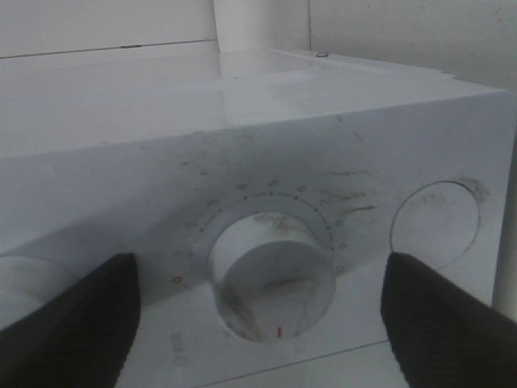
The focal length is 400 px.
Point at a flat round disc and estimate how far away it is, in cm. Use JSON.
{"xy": [435, 223], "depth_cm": 14.4}
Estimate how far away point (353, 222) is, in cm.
13.6
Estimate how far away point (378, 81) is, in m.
0.17
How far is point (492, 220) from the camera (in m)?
0.15
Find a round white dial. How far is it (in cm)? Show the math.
Position in the image: (272, 271)
Opposite edges: (260, 212), (284, 339)
Apparent span = √((284 − 260)² + (339 − 212)²) = 129 px
Actual span ≈ 3.9 cm
Depth = focal length × actual span / apparent span = 400 × 3.9 / 129 = 12.1 cm
